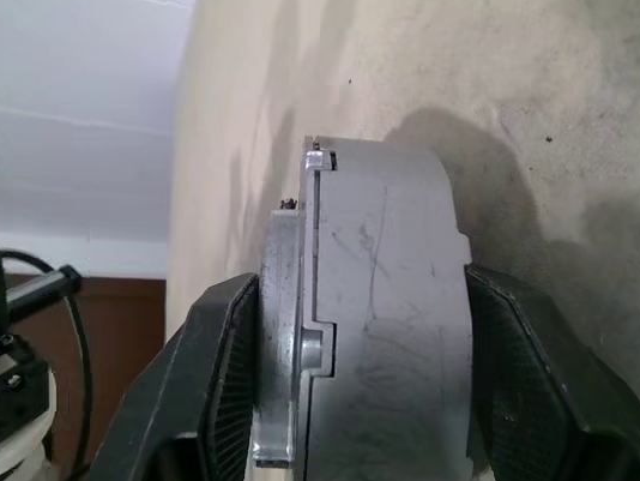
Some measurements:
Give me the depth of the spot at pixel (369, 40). approximately 156 millimetres
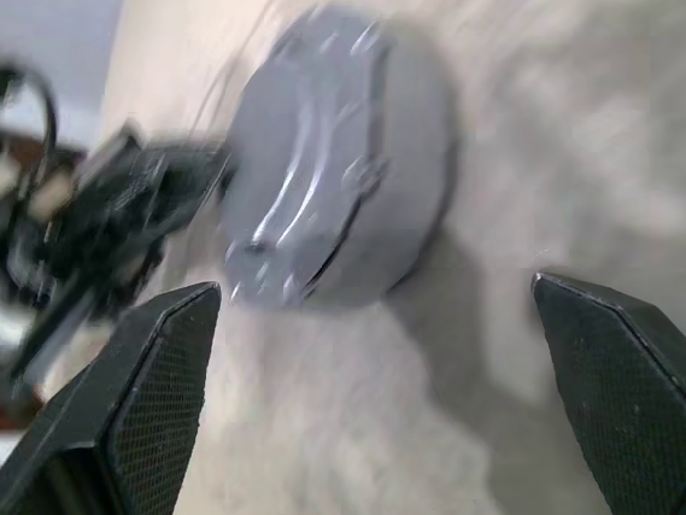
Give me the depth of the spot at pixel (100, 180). approximately 165 millimetres
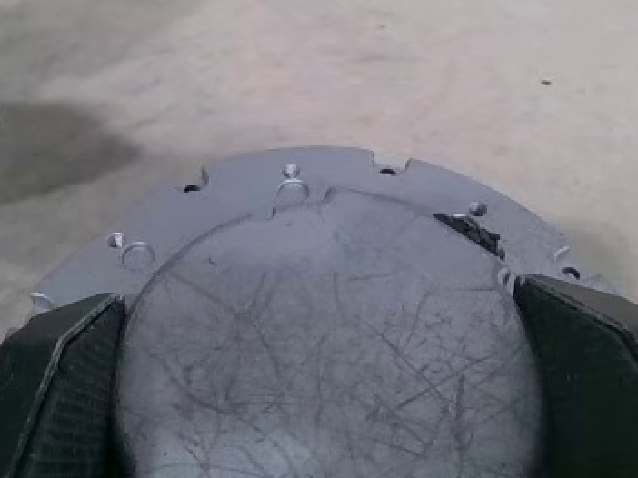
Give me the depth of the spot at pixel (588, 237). approximately 149 millimetres
